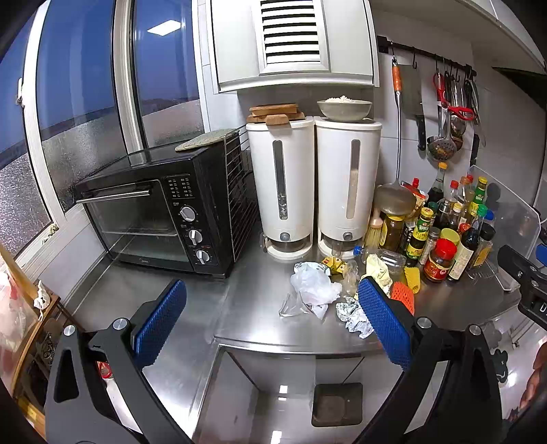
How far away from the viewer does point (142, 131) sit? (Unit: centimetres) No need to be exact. 80 cm
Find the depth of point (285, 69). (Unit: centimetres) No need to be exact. 43 cm
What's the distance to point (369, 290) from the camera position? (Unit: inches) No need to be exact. 4 in
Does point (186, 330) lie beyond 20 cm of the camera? yes
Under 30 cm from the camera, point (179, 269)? no
